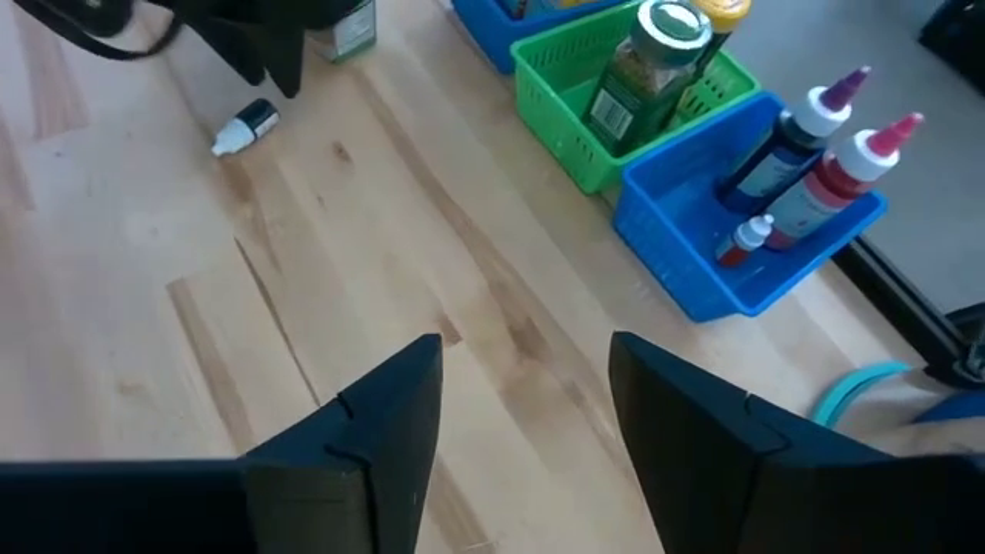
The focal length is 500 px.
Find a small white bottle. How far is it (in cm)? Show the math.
Location: (257, 116)
Endpoints: (212, 152), (273, 107)
Apparent span = √((273 - 212)² + (152 - 107)²) = 76 px
Actual span ≈ 4.8 cm
Distance from the camera = focal length · actual span / apparent span = 500 · 4.8 / 76 = 31.6 cm
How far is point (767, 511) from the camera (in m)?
0.057
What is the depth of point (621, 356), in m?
0.098
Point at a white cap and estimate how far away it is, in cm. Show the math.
Location: (754, 230)
Endpoints: (739, 246), (769, 216)
Apparent span = √((769 - 739)² + (246 - 216)²) = 42 px
Actual span ≈ 2.6 cm
Distance from the camera = focal length · actual span / apparent span = 500 · 2.6 / 42 = 31.0 cm
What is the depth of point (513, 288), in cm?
31.7
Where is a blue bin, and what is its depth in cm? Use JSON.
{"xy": [671, 246], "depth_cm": 29.8}
